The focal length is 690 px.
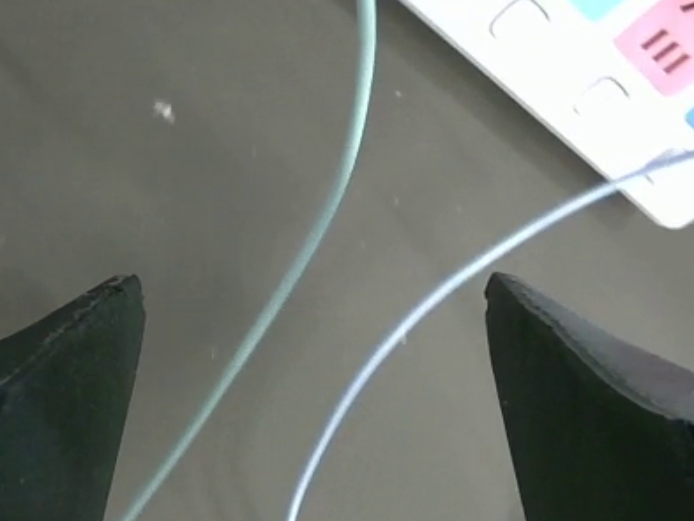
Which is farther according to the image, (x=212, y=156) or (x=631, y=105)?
(x=631, y=105)

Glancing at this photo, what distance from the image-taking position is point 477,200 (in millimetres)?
243

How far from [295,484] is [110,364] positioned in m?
0.11

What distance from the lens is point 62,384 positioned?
10.3 cm

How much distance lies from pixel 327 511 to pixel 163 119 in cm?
13.1

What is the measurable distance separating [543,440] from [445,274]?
125 mm

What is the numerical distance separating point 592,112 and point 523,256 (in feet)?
0.19

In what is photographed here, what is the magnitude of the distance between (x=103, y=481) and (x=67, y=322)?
0.03 meters

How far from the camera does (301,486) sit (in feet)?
0.71

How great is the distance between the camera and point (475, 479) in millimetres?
255

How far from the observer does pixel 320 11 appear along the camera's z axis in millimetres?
204

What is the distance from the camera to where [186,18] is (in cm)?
18.3

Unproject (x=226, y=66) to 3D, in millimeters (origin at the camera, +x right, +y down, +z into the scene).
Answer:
(-34, -55, 190)

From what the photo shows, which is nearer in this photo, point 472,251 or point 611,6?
point 611,6

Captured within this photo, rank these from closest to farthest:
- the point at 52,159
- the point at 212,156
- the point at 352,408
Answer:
the point at 52,159 < the point at 212,156 < the point at 352,408

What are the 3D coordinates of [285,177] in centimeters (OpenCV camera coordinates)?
(-1.8, -2.5, 20.3)

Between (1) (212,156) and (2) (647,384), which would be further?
(1) (212,156)

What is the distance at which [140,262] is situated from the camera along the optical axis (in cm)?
18.3

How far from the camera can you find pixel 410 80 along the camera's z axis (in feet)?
0.73

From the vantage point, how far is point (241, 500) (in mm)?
207

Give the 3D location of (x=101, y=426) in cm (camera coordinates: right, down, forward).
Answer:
(-4.4, 2.9, 12.3)

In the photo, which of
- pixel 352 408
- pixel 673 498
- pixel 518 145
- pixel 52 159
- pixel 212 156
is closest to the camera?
pixel 673 498

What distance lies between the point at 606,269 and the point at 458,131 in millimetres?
92
